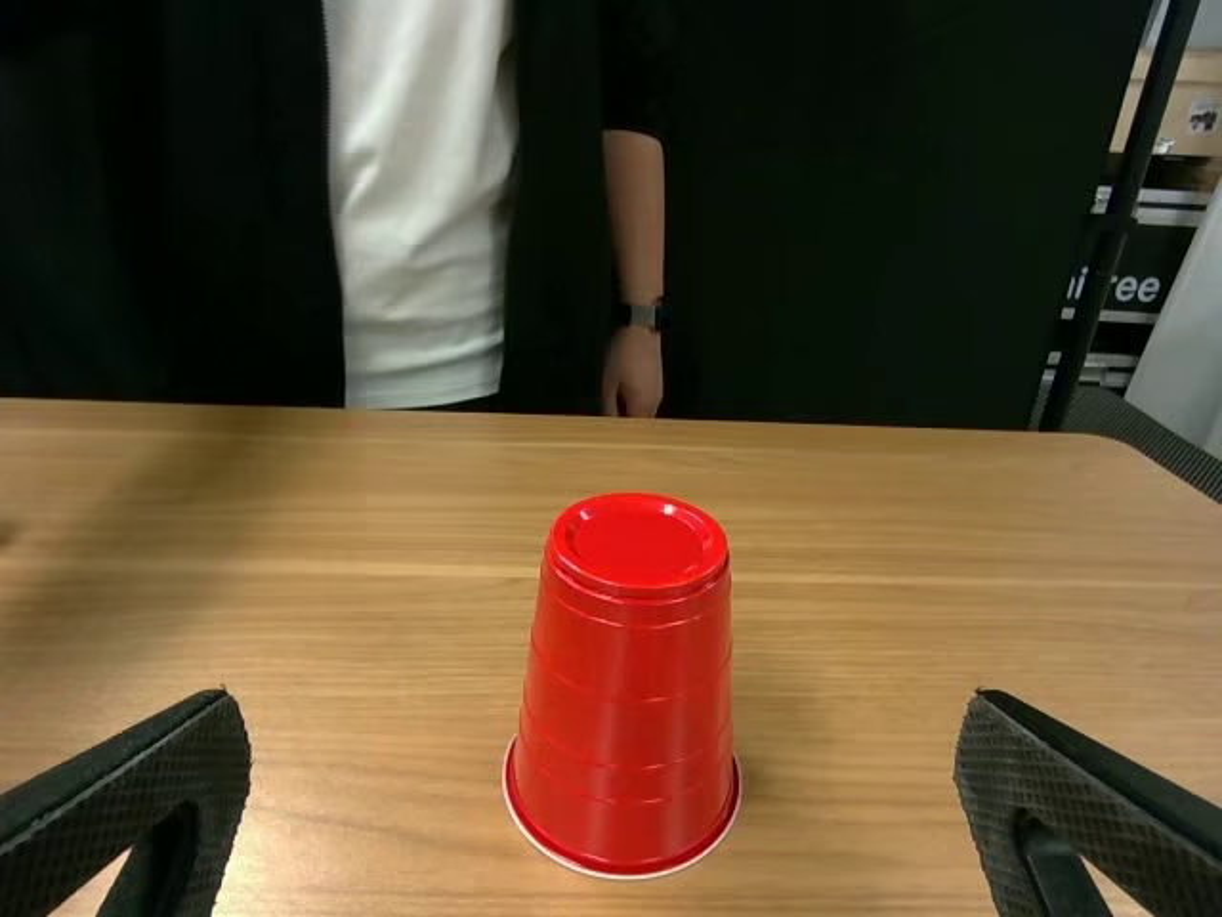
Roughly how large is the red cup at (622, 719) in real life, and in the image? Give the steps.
True span ≈ 13.9 cm
Opposite edges: (622, 495), (622, 877)
Span in the image = 877 − 495 = 382 px
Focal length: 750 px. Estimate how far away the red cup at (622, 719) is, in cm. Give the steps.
Distance = focal length × true span ÷ span in the image = 750 × 13.9 ÷ 382 = 27.3 cm
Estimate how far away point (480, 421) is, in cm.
63.0
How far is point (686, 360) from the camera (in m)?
0.844
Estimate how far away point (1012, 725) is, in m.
0.082
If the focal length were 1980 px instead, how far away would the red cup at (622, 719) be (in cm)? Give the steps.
Distance = focal length × true span ÷ span in the image = 1980 × 13.9 ÷ 382 = 72.0 cm
